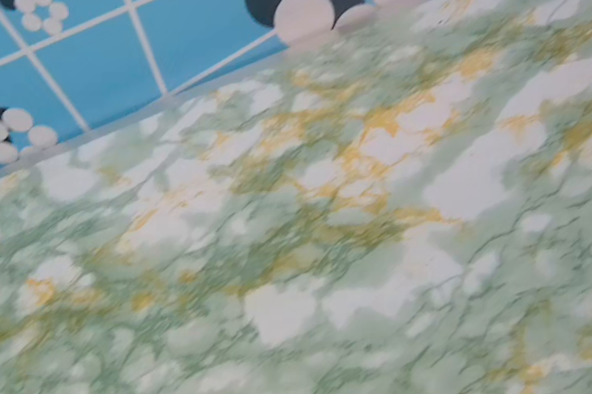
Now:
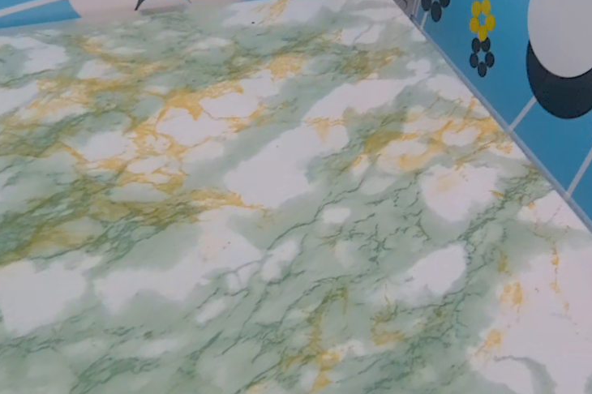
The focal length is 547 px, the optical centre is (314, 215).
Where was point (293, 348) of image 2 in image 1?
[497, 361]
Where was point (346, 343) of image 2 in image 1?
[551, 357]
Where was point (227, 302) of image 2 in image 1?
[433, 317]
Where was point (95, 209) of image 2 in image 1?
[316, 234]
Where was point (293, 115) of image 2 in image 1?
[489, 118]
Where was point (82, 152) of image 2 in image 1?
[301, 182]
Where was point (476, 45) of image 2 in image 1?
out of view
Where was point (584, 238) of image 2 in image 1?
out of view
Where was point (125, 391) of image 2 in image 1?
out of view
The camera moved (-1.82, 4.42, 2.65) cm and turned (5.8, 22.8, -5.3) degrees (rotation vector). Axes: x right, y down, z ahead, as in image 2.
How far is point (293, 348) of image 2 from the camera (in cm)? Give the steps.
Match in image 1: (497, 361)
Lens distortion: small, but non-square pixels can throw off triangulation
Depth by eye ≈ 26.2 cm
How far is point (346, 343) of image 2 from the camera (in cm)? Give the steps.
Match in image 1: (551, 357)
Lens distortion: small, but non-square pixels can throw off triangulation
Depth by eye ≈ 26.7 cm
